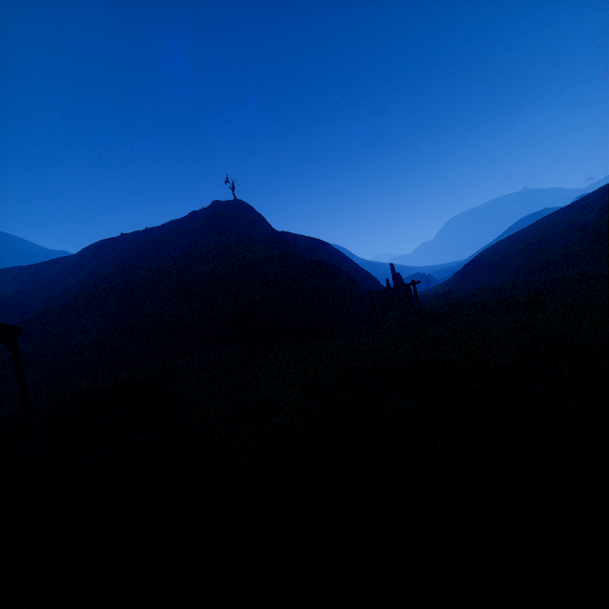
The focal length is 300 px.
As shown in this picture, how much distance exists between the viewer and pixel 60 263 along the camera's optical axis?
5122cm

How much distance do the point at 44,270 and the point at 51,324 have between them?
118 ft

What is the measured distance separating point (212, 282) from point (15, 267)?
59993 mm

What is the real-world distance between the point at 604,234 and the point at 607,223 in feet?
5.31

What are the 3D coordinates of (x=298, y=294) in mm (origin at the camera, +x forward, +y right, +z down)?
(20156, -409, -661)

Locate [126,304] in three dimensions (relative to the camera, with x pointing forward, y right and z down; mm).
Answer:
(26000, -15234, 41)

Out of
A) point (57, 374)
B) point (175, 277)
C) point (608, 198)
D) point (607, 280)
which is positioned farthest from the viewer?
point (608, 198)

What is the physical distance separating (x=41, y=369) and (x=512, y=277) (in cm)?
3903

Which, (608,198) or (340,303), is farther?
(608,198)

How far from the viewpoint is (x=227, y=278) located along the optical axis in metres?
23.2

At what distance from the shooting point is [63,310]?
26812 millimetres

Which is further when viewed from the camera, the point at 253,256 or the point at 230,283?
the point at 253,256

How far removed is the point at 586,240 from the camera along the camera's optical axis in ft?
80.1

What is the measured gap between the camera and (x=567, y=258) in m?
23.2

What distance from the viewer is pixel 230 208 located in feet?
150

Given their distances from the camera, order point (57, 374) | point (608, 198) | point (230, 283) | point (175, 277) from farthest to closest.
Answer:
point (608, 198) > point (175, 277) > point (230, 283) > point (57, 374)

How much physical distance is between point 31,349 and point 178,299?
35.8 feet

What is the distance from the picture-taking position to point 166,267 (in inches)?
1223

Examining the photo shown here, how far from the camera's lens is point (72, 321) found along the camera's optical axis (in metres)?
25.6

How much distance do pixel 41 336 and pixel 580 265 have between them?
1620 inches

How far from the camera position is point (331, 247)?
146 ft

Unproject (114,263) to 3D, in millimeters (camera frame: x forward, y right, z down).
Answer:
(39625, -24704, -5387)

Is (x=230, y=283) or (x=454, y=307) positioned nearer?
(x=454, y=307)
